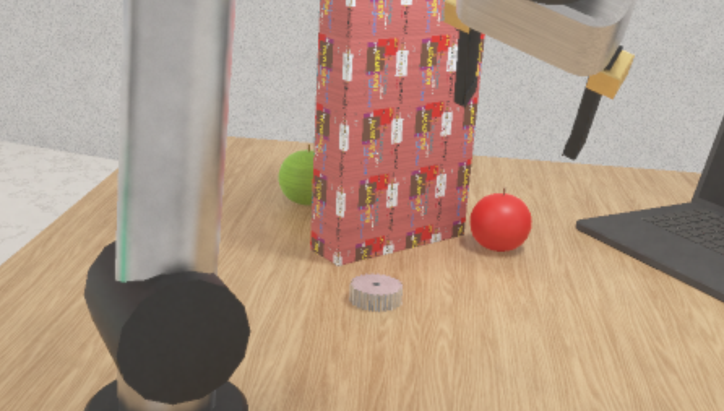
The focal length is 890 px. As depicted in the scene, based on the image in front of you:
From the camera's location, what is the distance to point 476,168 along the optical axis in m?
1.38

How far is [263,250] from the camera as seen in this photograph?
1011 millimetres

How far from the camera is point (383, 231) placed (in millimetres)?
1008

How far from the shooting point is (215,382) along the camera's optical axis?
59.2 centimetres

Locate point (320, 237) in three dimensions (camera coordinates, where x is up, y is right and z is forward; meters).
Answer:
(-0.037, -0.047, 1.000)

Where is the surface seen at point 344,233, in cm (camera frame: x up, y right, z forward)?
(-3.0, -1.9, 97.2)

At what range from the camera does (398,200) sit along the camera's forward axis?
1.01 m

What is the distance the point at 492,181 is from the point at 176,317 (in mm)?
822

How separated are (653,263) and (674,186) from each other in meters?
0.36

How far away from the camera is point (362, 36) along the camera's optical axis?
0.91 m

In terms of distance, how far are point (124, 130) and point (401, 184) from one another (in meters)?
0.49

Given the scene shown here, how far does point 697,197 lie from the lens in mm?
1230

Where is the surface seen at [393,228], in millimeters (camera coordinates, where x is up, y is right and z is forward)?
(-26, 36, 1016)

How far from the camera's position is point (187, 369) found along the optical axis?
57.9 centimetres

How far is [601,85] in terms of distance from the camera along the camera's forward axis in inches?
23.24
